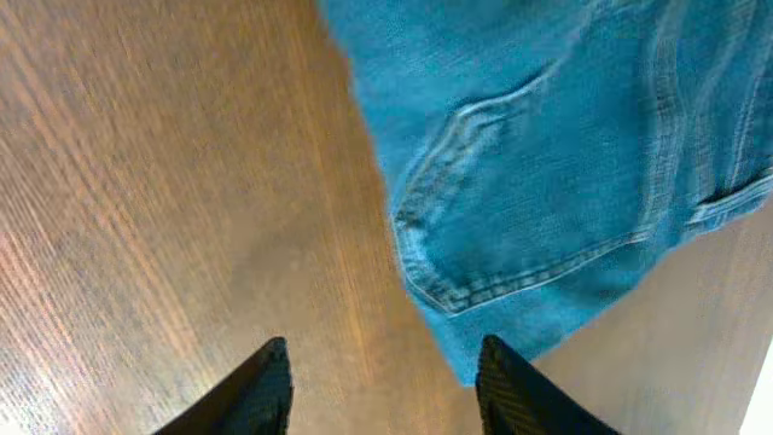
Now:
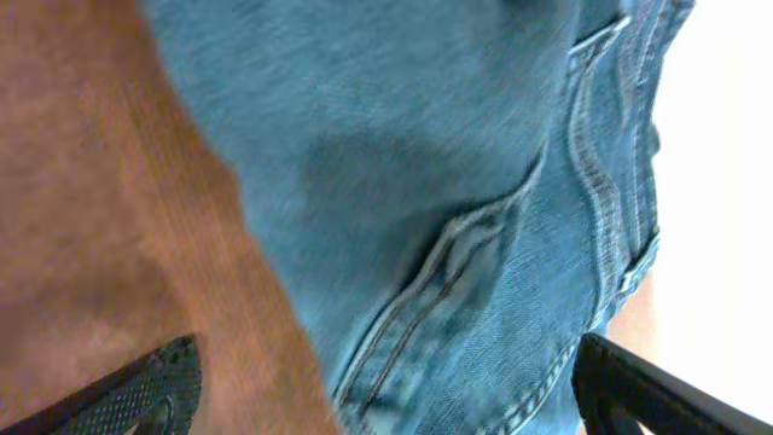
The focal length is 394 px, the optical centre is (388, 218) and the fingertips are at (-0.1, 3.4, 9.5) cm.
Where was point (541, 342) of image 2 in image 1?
[568, 233]
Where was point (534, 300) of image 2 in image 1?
[571, 197]
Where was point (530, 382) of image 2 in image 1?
[549, 258]
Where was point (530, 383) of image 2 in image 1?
[549, 259]
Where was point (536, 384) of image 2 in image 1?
[555, 262]
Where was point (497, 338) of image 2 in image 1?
[529, 217]
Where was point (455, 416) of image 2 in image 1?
[479, 261]
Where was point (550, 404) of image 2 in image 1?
[569, 283]
